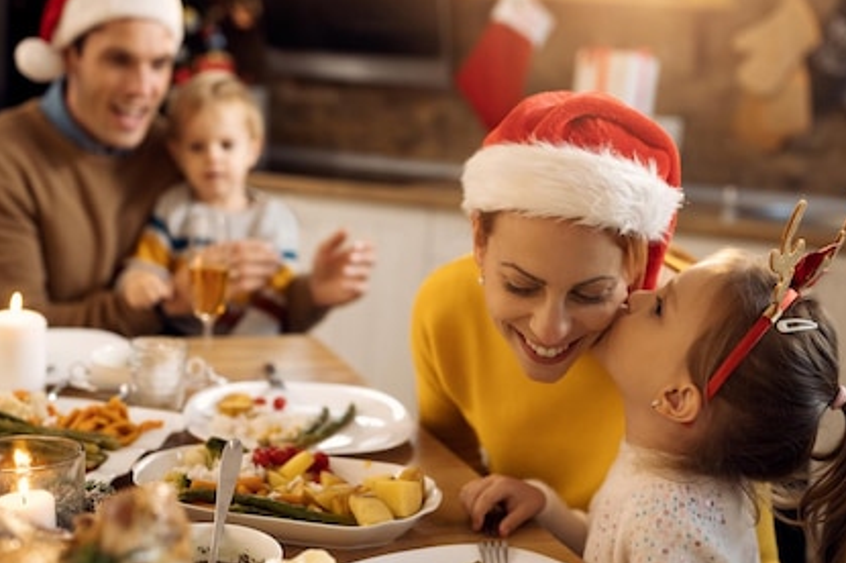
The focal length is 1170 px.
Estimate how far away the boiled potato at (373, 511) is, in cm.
134.9
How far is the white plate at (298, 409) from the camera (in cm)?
184.3
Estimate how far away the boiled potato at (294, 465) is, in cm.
149.5
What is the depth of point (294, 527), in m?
1.391
